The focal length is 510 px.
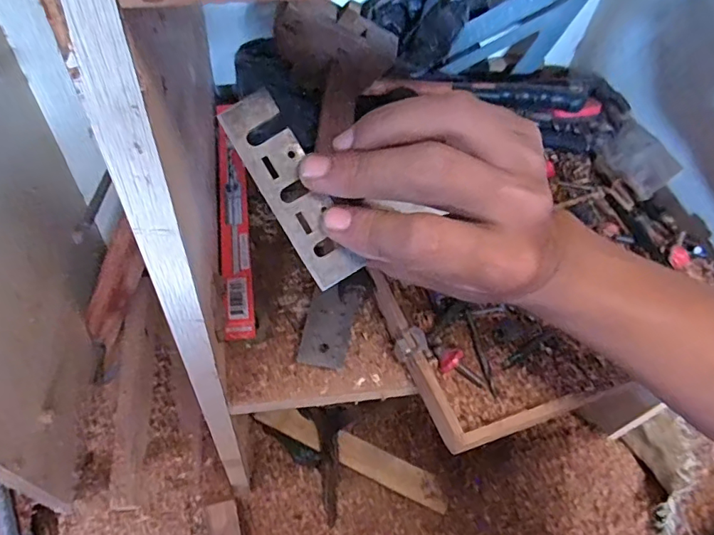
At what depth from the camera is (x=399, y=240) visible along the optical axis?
7.03 inches

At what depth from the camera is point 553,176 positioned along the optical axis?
53.4cm

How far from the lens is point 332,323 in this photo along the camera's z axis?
1.294 feet

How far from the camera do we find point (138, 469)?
1.787 ft

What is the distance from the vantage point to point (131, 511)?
52.7cm

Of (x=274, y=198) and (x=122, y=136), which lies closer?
(x=122, y=136)

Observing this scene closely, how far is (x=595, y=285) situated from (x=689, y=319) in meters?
0.043

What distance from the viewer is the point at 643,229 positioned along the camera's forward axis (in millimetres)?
454

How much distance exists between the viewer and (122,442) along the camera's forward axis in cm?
55.4

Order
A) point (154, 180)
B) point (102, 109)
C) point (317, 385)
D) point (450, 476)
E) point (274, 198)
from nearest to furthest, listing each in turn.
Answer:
point (102, 109) < point (154, 180) < point (274, 198) < point (317, 385) < point (450, 476)

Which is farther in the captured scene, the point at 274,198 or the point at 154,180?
the point at 274,198

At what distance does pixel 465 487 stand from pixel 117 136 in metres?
0.602

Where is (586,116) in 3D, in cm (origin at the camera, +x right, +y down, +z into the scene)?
(24.5, -16.4, 57.3)

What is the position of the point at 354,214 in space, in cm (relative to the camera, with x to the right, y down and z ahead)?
(-0.2, -2.0, 19.3)

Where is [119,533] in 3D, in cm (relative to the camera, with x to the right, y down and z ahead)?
(-25.8, 28.9, 52.7)

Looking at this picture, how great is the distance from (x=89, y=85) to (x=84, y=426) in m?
0.574

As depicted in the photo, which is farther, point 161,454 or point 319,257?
point 161,454

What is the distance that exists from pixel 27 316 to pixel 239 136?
39.4 cm

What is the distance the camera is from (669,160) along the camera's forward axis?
1.651 feet

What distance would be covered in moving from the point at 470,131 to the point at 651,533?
0.660 metres

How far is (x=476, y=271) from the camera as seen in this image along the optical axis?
18.3cm

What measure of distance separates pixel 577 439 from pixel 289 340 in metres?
0.409

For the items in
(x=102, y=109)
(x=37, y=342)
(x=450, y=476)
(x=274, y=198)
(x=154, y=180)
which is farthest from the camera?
(x=450, y=476)
